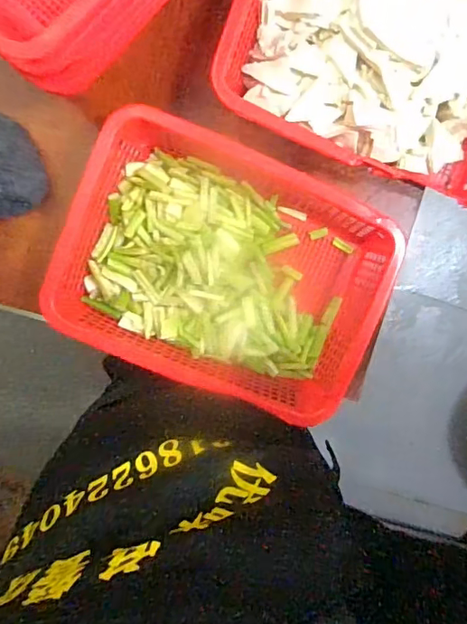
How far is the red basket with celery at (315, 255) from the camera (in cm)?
60.3
